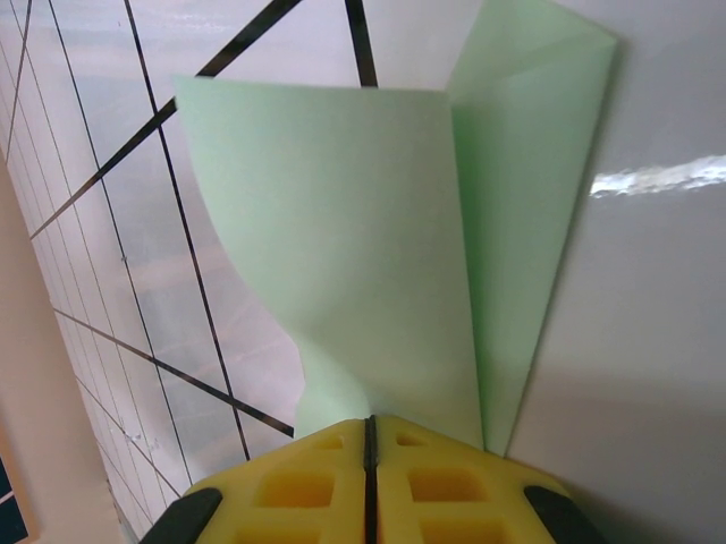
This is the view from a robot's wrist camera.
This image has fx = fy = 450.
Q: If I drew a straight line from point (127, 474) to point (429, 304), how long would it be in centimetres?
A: 52.8 cm
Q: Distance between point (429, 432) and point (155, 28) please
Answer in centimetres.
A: 13.2 cm
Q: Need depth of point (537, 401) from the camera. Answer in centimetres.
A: 6.4 cm
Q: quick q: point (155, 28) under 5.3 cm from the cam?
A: No
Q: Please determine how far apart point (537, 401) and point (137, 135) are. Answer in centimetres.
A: 16.3 cm
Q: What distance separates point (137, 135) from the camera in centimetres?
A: 16.4 cm
